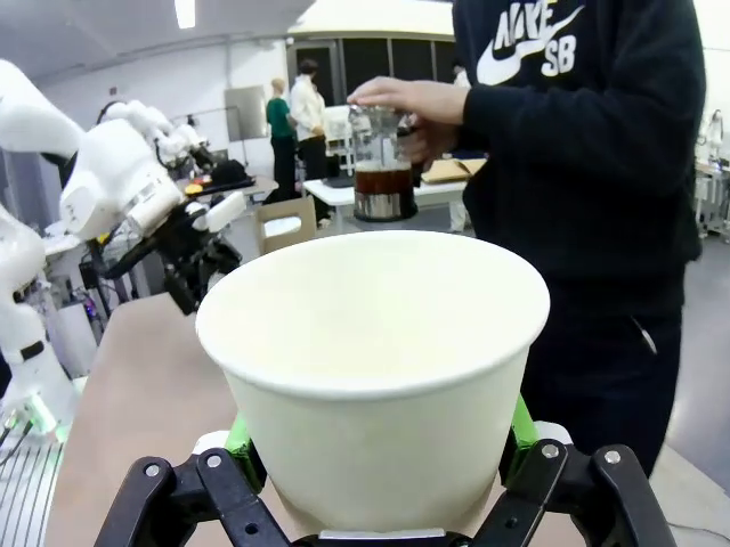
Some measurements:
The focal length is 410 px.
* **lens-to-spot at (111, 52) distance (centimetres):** 436.0
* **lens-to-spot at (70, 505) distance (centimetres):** 35.7
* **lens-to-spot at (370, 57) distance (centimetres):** 596.2
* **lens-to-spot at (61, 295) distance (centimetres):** 200.4
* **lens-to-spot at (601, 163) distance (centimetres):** 33.2
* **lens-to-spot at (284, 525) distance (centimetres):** 36.0
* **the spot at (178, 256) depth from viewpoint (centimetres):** 53.5
